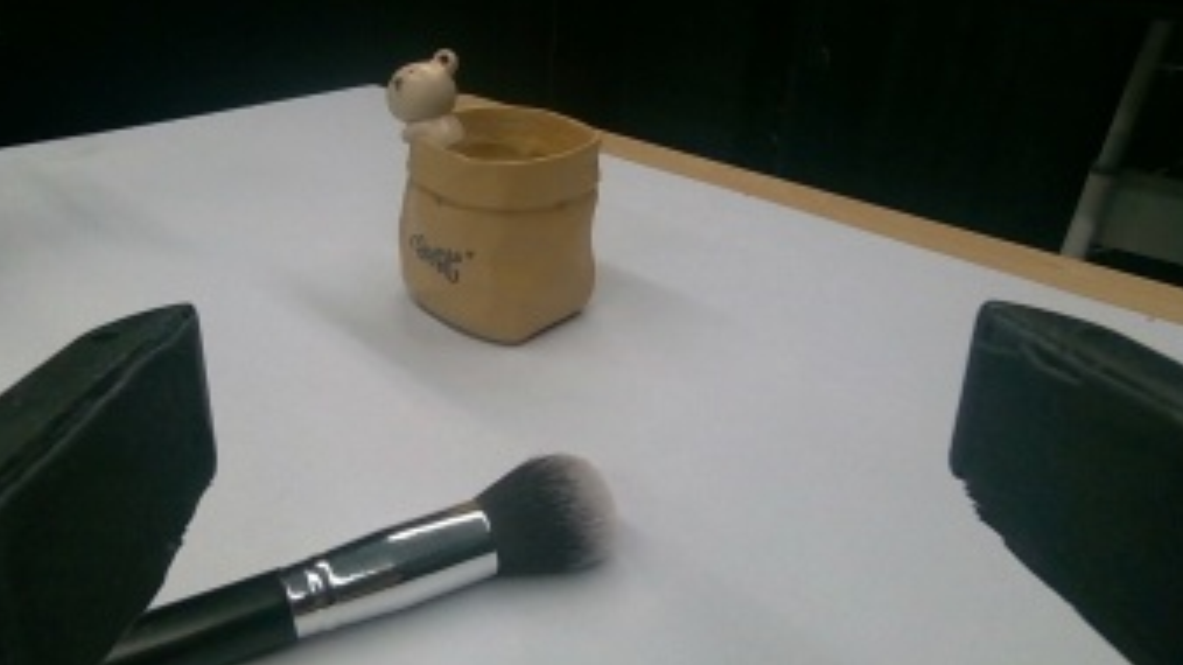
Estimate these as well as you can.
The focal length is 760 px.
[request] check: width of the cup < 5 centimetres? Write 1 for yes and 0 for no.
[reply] 0
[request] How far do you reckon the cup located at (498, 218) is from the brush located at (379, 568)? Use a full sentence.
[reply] The real-world distance between the cup and the brush is approximately 13.7 centimetres.
